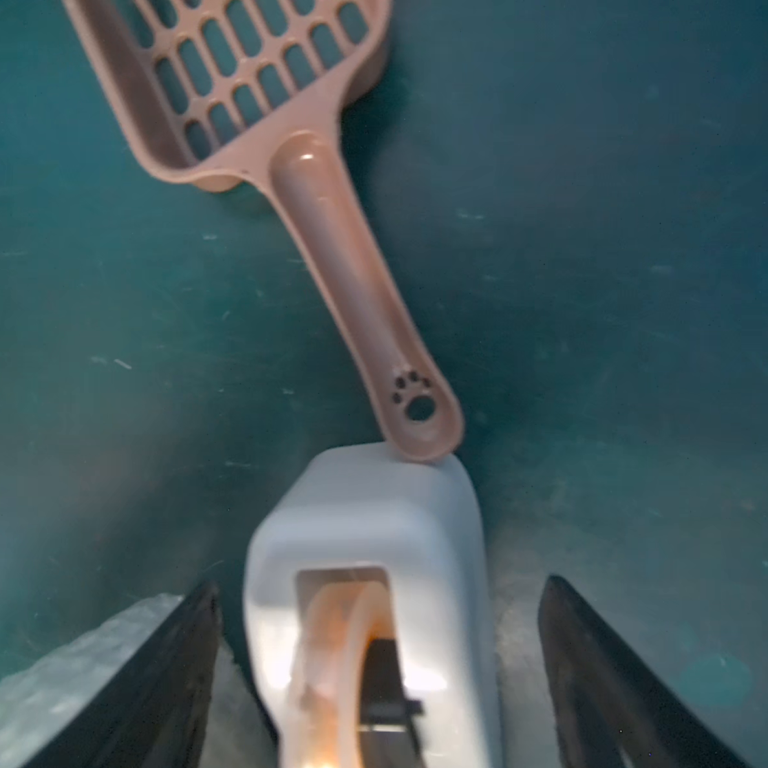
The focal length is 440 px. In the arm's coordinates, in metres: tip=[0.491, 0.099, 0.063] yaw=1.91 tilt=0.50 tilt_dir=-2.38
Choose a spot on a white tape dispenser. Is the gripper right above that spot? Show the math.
White tape dispenser: at (372, 523)
Where the gripper would land: (371, 619)
Offset right in the image ~ 0.000 m
Offset up in the image ~ 0.020 m
Image right, in the arm's axes = (cos(yaw), sin(yaw)) = (cos(1.91), sin(1.91)) = (-0.333, 0.943)
Image up, in the arm's axes = (-sin(yaw), cos(yaw)) = (-0.943, -0.333)
Move = offset right * image right + offset up * image up = 0.000 * (-0.333, 0.943) + 0.020 * (-0.943, -0.333) = (-0.019, -0.007) m
Target = tip + move = (0.491, 0.099) + (-0.019, -0.007) = (0.472, 0.092) m
Distance to move = sqrt((-0.019)**2 + (-0.007)**2) = 0.02025 m
Lined up (within 0.02 m)? 0.02025 >= 0.02, so no
